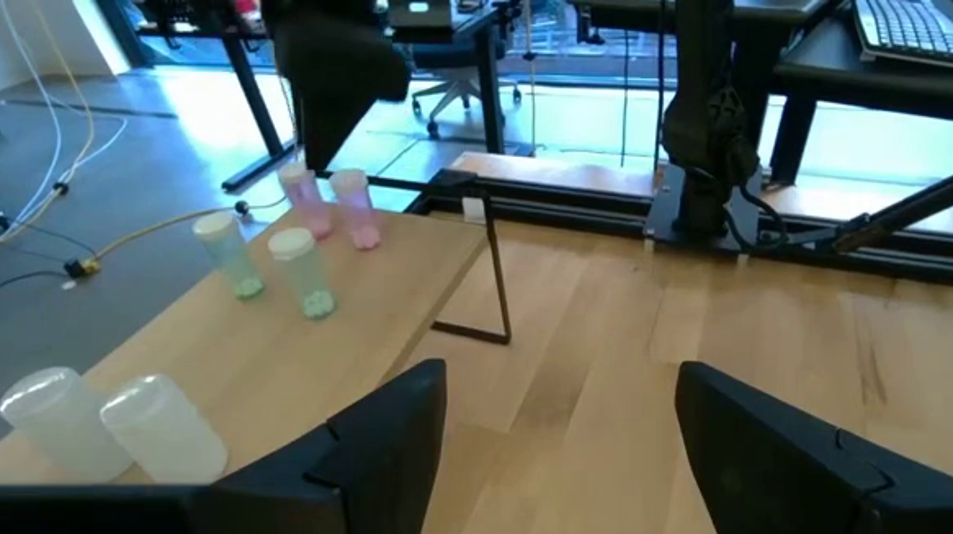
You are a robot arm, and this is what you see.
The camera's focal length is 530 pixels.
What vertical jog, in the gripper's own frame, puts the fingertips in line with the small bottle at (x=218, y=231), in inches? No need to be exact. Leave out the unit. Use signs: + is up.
-1
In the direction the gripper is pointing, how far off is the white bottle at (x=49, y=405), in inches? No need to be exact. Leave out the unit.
5
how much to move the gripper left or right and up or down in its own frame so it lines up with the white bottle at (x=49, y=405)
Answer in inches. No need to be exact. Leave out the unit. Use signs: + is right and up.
-9, -3
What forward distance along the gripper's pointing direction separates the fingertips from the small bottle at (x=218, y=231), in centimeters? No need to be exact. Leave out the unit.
25
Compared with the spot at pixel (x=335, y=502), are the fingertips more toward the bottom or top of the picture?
top
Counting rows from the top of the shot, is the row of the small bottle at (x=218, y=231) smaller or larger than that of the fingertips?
smaller
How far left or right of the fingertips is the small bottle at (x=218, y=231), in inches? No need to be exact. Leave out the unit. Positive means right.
-8
